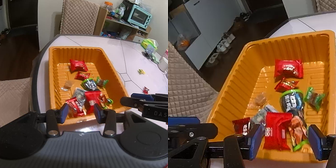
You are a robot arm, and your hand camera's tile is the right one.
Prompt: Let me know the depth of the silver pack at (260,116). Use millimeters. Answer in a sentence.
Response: The distance between the lens and the silver pack at (260,116) is 298 millimeters.

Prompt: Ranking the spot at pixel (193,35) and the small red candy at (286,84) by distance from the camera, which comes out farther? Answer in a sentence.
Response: Of the spot at pixel (193,35) and the small red candy at (286,84), the more remote from the camera is the spot at pixel (193,35).

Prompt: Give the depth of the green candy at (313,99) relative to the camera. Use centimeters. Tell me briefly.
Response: The depth of the green candy at (313,99) is 27.6 centimeters.

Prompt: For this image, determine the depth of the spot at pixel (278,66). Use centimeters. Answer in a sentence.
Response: Relative to the camera, the spot at pixel (278,66) sits at a depth of 36.3 centimeters.

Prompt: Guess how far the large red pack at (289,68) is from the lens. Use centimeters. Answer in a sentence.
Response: The large red pack at (289,68) lies at roughly 34.8 centimeters from the camera.

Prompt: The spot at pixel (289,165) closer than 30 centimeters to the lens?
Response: yes

